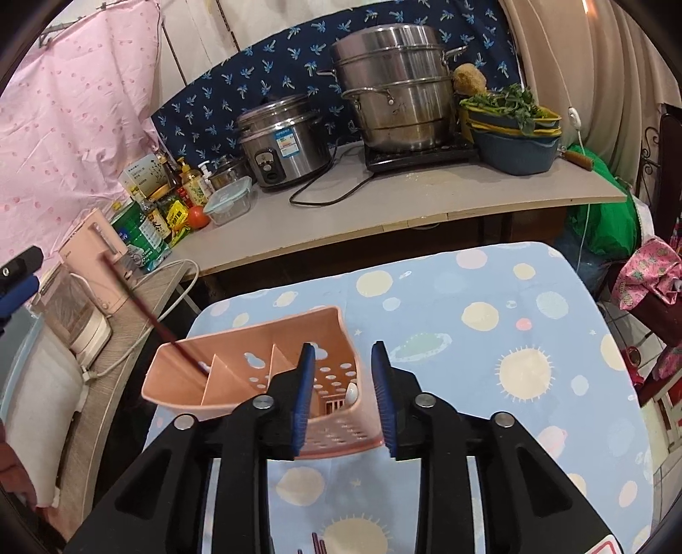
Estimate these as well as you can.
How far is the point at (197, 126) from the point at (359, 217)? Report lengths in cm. Around 89.5cm.
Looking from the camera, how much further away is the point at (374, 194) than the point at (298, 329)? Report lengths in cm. Around 35.4cm deeper.
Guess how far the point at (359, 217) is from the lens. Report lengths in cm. About 48.5cm.
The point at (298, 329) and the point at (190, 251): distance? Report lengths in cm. About 61.8cm, straight-line.
